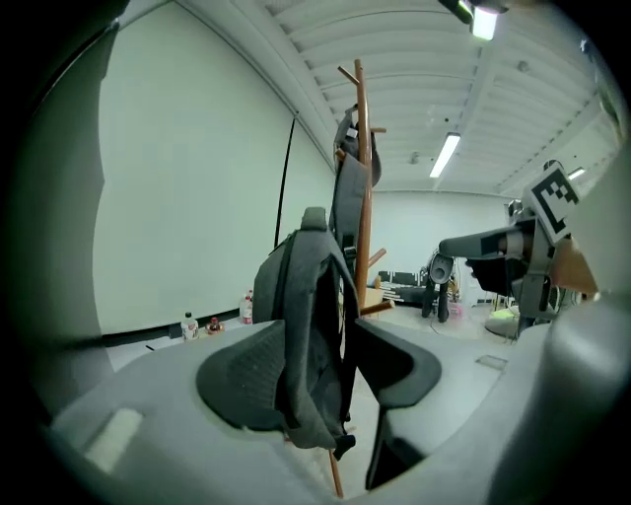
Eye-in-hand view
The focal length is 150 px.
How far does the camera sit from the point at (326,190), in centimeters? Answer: ~233.9 cm.
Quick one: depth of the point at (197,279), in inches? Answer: ~29.5 in.
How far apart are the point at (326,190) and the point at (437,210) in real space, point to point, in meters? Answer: ~3.023 m.
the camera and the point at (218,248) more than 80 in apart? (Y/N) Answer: N.
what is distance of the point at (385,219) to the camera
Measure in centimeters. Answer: ~355.2 cm.
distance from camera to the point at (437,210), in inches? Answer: ~122.5 in.
